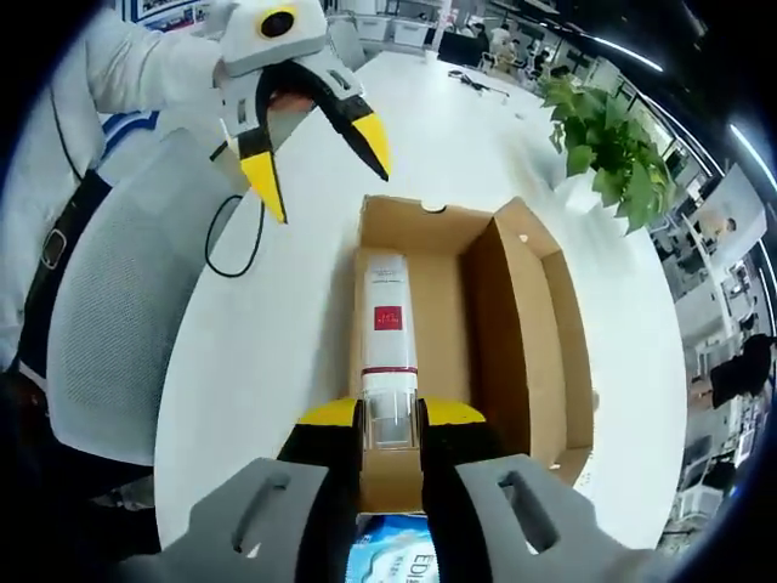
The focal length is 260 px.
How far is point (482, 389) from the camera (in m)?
0.257
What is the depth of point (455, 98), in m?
0.680
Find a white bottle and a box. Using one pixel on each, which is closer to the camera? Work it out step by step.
White bottle: at (390, 364), depth ≈ 12.4 cm
Box: at (500, 339), depth ≈ 24.2 cm
Comparison: 12.4 < 24.2
Closer to the camera: white bottle
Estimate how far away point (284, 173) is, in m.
0.387
